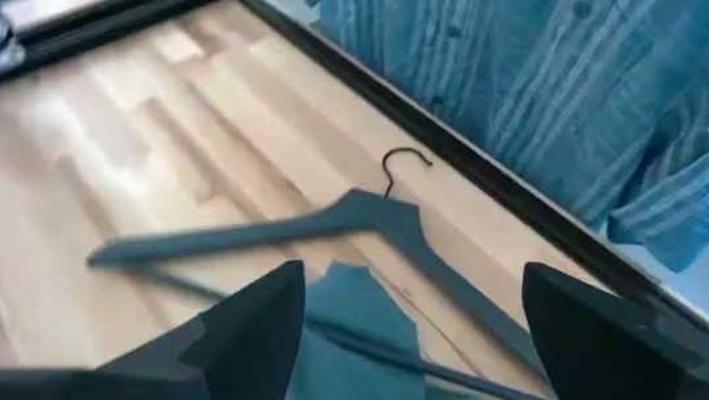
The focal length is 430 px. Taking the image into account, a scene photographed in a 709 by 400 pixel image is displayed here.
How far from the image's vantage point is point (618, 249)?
14.90 inches

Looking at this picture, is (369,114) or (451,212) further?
(369,114)

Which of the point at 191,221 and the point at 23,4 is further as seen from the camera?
the point at 23,4

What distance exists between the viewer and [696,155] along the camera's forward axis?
315 millimetres

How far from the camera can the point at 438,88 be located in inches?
18.67

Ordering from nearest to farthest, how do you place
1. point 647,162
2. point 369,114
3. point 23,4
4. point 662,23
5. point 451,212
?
point 662,23
point 647,162
point 451,212
point 369,114
point 23,4

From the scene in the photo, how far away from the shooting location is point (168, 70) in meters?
0.57

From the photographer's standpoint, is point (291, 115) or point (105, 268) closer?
point (105, 268)

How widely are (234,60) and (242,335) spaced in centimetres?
57.4

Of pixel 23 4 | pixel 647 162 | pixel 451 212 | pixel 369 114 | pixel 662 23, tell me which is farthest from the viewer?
pixel 23 4

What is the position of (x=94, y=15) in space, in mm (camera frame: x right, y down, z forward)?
(-368, -262, 626)

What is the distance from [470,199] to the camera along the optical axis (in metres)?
0.43

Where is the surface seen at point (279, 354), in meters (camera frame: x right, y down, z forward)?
(-0.015, 0.031, 0.085)

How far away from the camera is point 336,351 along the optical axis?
1.077 ft

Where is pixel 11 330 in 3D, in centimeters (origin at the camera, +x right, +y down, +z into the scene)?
(-28.8, 11.0, 37.1)

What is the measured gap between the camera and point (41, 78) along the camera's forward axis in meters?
0.57

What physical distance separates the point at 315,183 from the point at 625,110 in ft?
0.96

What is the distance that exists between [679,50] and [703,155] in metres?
0.08

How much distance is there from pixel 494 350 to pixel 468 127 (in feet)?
0.80

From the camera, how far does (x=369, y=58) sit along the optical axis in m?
0.54

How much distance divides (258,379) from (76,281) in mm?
401

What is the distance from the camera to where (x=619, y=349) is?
0.223ft

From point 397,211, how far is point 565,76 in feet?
0.64
